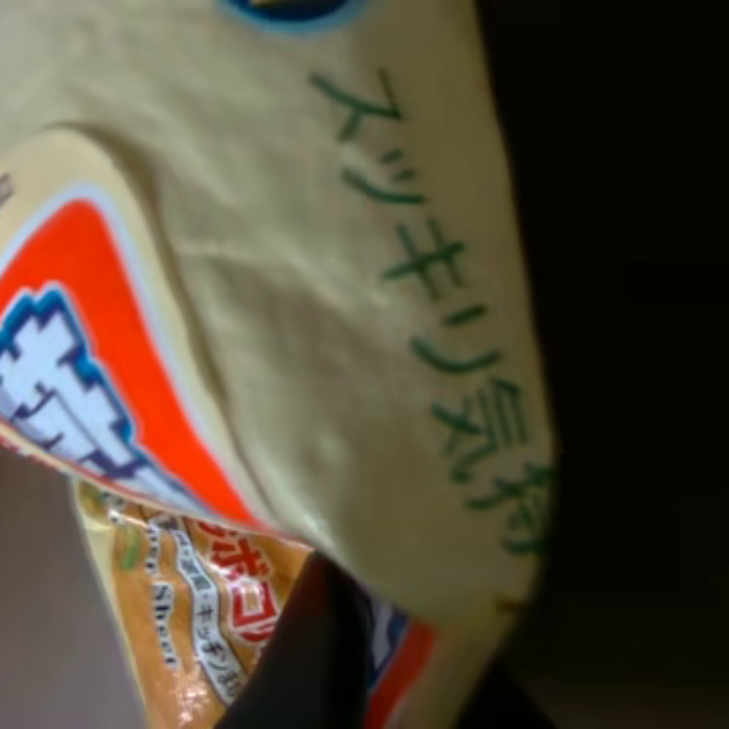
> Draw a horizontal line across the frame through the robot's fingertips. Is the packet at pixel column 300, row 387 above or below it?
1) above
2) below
1
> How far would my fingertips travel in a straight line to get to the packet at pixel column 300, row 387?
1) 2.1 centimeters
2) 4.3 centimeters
2
